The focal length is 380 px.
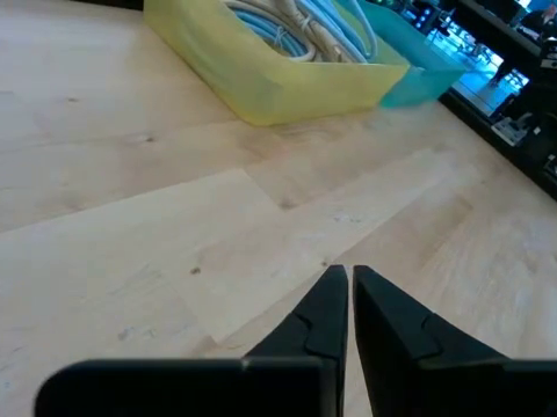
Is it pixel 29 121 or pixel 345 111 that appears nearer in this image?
pixel 29 121

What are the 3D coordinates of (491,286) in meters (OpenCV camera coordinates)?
(0.181, 0.067, 0.303)

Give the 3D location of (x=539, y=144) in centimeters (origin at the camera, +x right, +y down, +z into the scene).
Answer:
(43.4, -10.8, 58.6)

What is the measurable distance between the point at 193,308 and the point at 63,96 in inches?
6.12

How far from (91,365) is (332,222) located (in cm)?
23.6

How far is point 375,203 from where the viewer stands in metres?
0.311

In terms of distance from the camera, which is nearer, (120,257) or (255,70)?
(120,257)

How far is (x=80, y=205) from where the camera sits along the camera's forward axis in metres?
0.190

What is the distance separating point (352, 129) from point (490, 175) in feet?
0.824

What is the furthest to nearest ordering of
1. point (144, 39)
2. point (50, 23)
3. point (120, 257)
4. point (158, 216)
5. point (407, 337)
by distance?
1. point (144, 39)
2. point (50, 23)
3. point (158, 216)
4. point (120, 257)
5. point (407, 337)

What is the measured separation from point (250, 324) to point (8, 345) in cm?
9.2

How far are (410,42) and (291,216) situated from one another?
54.2 cm

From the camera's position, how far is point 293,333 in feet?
0.218

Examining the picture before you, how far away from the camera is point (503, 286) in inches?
12.29

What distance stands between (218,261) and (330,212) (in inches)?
4.04

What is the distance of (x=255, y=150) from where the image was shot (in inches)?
11.28

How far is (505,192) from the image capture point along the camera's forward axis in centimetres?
48.7

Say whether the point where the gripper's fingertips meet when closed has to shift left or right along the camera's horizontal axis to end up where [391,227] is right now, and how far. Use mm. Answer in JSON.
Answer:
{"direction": "right", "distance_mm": 71}

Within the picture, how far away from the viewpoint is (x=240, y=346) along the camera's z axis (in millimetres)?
173

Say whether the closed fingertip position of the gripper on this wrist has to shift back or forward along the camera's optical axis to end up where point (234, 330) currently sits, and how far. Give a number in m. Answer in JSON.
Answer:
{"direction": "forward", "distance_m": 0.070}

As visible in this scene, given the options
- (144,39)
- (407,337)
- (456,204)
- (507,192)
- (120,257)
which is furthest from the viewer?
(507,192)

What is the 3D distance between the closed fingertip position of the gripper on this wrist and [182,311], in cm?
9.5

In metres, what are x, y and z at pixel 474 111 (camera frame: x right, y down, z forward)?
(0.340, -0.169, 0.625)

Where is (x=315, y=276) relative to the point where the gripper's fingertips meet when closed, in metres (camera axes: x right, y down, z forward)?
(0.002, 0.020, 0.115)

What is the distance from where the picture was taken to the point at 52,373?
0.138m

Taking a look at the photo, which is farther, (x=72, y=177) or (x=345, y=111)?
(x=345, y=111)

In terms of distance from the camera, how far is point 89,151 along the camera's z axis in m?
0.216
